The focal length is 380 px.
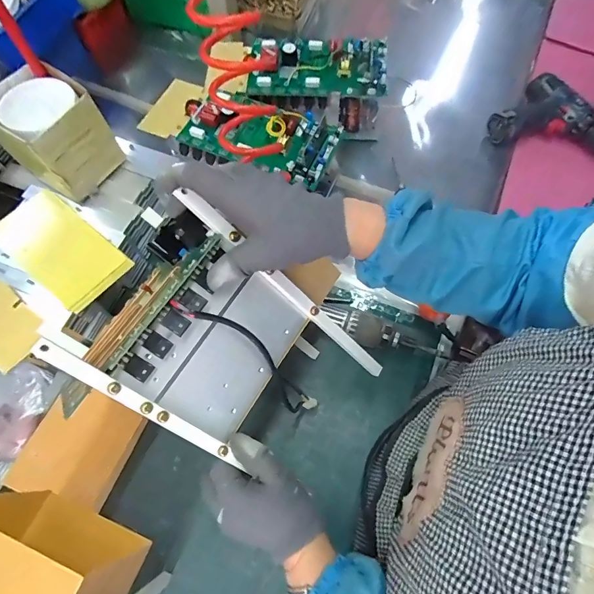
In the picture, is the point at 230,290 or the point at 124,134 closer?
the point at 230,290

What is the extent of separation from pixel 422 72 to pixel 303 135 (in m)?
0.71

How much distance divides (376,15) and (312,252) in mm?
981

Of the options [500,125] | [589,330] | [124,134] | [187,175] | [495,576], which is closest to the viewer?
[495,576]

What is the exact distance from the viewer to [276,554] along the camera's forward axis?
331 millimetres

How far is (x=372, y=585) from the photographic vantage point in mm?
300

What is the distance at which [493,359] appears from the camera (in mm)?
297

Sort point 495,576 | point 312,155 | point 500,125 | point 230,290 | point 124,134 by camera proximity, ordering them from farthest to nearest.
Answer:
point 124,134 > point 500,125 > point 312,155 > point 230,290 > point 495,576

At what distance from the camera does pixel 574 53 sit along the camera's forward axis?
2.650 ft

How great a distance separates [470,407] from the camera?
0.28 metres

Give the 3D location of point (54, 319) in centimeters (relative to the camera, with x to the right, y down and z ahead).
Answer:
(-31.6, 3.0, 50.9)

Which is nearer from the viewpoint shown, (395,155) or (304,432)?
(304,432)

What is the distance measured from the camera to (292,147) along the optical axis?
0.57 metres

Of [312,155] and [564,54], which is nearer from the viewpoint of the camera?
[312,155]

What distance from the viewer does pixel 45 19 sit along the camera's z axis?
70.7cm

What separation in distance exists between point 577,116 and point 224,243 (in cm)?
70.2

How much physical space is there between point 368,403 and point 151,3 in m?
0.90

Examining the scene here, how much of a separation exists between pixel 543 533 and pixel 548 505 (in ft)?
0.05

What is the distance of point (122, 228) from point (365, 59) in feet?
1.54

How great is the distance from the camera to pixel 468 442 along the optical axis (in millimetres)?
256

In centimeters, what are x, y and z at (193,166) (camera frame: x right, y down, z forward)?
(-7.9, -10.0, 30.2)

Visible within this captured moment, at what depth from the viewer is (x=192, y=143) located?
0.59 m

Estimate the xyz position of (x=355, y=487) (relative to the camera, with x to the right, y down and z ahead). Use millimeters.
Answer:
(76, 247, 481)
